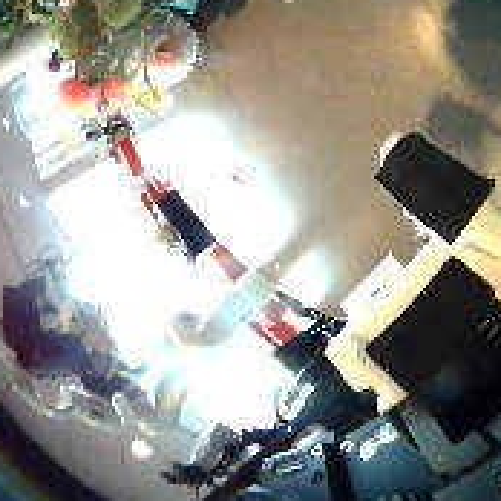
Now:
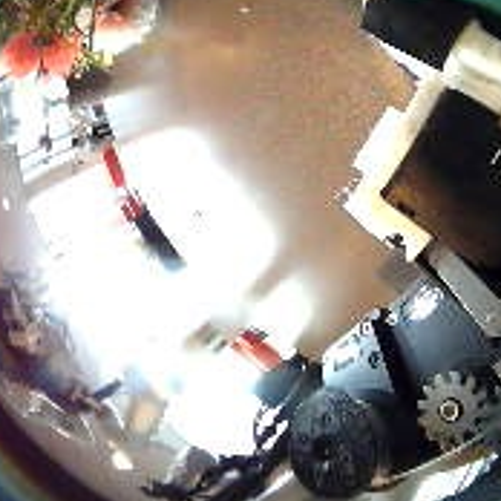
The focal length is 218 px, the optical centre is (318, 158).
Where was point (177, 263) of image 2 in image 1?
[199, 245]
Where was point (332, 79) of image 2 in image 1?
[353, 73]
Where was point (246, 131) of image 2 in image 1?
[285, 111]
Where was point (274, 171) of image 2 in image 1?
[308, 141]
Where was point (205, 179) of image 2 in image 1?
[243, 155]
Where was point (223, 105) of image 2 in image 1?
[264, 92]
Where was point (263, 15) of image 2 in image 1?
[299, 25]
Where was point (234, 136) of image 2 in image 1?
[274, 116]
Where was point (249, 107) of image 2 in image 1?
[288, 94]
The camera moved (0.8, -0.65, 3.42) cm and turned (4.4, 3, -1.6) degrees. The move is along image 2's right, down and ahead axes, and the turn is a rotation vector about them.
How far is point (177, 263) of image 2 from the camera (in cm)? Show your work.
In image 1: (199, 245)
Lens distortion: too large to triangulate
Estimated depth ≈ 86.9 cm
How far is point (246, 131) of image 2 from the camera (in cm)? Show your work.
In image 1: (285, 111)
Lens distortion: small
Corrected for the turn = (285, 111) rotated by (-4.4, -3, 1.6) degrees = (275, 127)
Disparity in x = 275 − 246 = 29 px
Pixels from centre = 275 − 318 = -43 px
Depth = (focal length × move right − pixels from centre × move ahead) / disparity = (218 × 0.8 − (-43) × 3.42) / 29 = (174.4 − (-147.06)) / 29 = 321.46 / 29 = 11.1 cm
